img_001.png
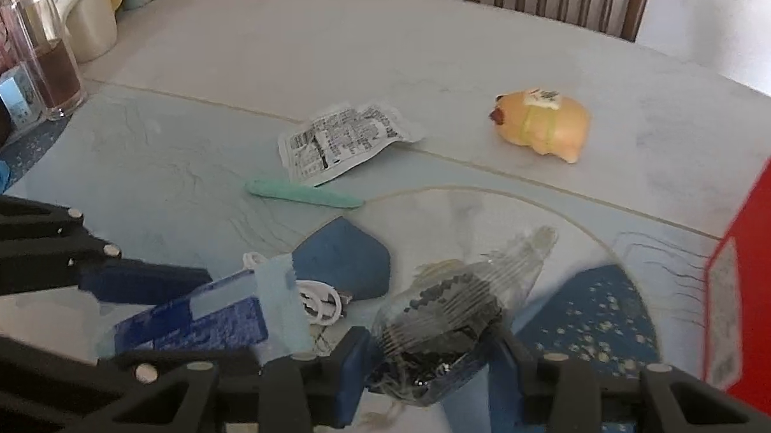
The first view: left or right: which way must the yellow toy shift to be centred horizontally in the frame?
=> Left
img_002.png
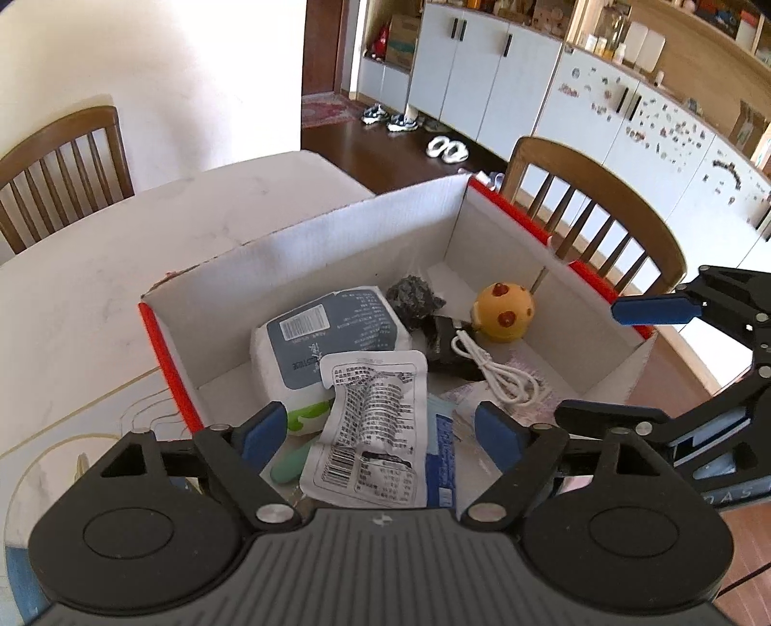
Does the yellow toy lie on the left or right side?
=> Right
